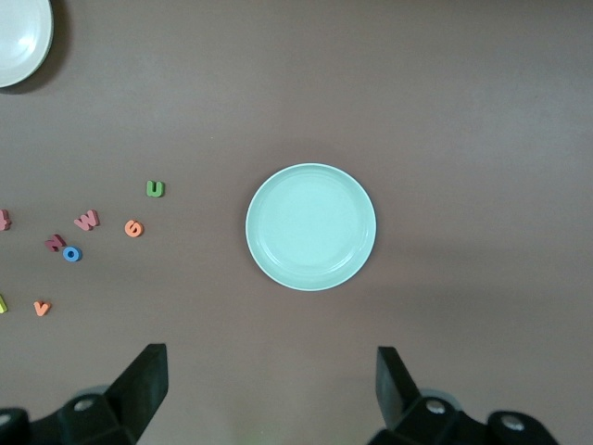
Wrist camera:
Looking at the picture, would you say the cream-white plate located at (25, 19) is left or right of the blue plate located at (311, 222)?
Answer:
left
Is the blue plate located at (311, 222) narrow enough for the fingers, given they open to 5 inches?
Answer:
no
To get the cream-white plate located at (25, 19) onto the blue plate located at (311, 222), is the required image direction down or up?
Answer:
down
